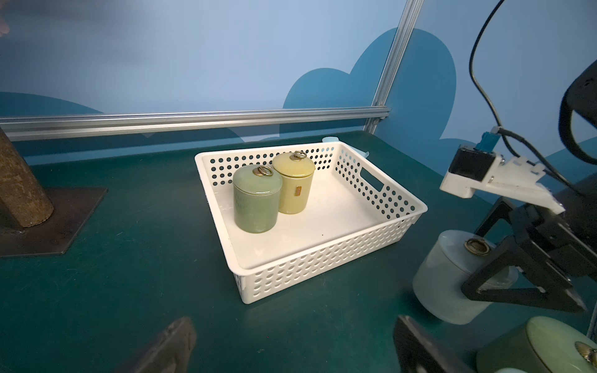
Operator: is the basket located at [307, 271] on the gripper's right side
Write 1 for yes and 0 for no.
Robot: 1
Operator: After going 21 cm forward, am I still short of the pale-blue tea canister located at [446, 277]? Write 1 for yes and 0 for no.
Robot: 0
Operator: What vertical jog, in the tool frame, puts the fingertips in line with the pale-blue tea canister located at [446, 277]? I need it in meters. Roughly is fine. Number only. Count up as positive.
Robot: -0.09
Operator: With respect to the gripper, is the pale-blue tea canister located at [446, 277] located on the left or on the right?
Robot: right
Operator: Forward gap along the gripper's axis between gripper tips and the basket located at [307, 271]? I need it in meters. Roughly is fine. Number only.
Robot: 0.15
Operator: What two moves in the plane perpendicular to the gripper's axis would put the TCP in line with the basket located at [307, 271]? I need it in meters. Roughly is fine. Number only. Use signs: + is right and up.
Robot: [0.02, -0.12]
